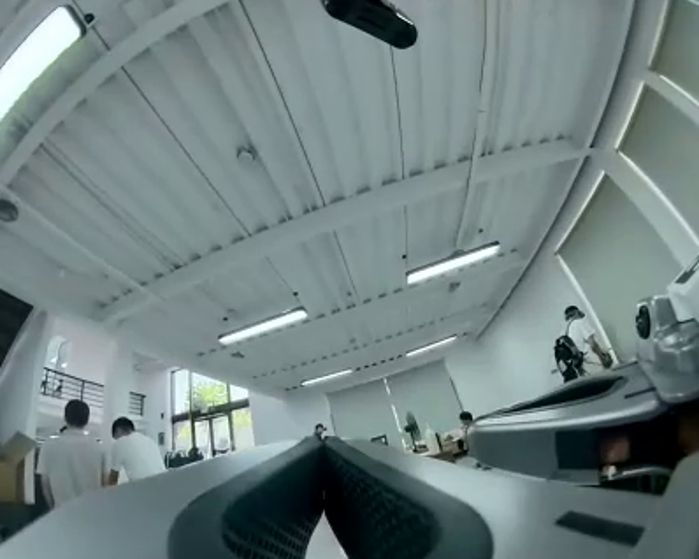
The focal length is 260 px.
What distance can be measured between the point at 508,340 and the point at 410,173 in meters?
4.197

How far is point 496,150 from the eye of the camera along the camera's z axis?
2.235 m

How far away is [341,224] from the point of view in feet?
7.223

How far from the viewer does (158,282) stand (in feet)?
7.443

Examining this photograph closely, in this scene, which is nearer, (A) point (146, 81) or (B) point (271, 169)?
(A) point (146, 81)

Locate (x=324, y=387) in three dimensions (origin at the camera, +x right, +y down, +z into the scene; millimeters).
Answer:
(-481, 2152, 4941)

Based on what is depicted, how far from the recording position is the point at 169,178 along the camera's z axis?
1.587 meters

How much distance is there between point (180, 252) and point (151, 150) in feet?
3.342

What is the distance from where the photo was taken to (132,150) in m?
1.318

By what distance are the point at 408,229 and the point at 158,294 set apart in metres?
2.665

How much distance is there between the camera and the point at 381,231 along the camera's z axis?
2734 millimetres

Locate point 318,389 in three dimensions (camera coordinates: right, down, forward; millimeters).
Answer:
(-587, 2194, 4939)

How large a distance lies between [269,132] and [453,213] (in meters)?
2.041

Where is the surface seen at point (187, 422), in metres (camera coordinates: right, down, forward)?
(-3.471, 3.078, 4.530)

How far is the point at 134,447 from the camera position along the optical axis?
140.6 centimetres

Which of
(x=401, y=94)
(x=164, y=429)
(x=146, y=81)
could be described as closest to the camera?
(x=146, y=81)

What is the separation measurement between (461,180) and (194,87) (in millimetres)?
2086

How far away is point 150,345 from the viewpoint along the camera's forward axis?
2901mm

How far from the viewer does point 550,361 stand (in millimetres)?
3810

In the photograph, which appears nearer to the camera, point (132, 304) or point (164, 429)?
point (132, 304)

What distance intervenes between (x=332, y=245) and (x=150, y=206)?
1713mm

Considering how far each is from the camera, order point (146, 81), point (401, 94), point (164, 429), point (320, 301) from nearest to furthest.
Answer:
point (146, 81), point (401, 94), point (320, 301), point (164, 429)

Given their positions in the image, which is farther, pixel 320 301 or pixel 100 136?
pixel 320 301
